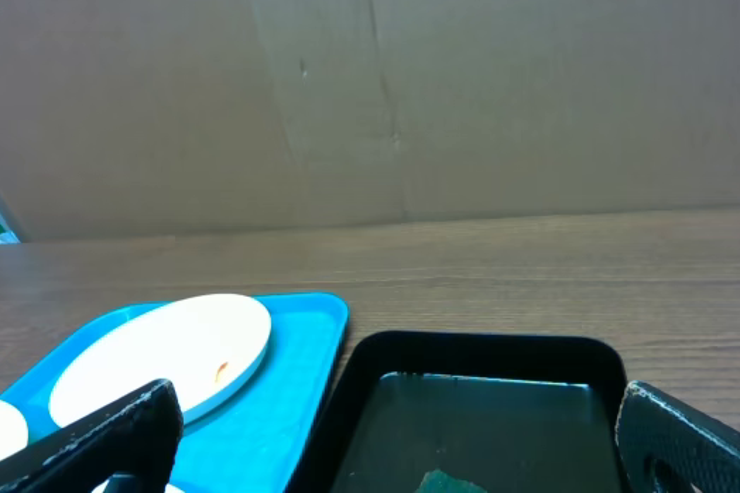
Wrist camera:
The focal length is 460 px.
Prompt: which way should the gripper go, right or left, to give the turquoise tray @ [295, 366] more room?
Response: Right.

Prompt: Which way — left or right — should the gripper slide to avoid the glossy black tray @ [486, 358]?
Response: Left.

